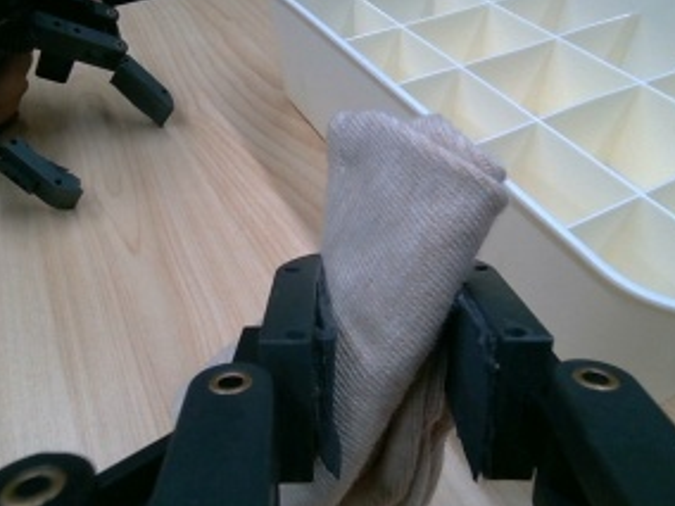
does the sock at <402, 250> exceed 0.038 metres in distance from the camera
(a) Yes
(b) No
a
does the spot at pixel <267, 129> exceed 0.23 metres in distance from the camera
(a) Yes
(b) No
a
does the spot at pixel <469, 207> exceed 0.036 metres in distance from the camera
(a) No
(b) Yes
b
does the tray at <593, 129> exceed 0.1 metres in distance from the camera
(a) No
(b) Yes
b
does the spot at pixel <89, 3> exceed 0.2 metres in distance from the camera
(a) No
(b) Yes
b
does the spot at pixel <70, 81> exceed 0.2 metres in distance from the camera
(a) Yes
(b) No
a
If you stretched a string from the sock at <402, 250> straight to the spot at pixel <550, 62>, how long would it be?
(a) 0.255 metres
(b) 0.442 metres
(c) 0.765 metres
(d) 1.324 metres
a
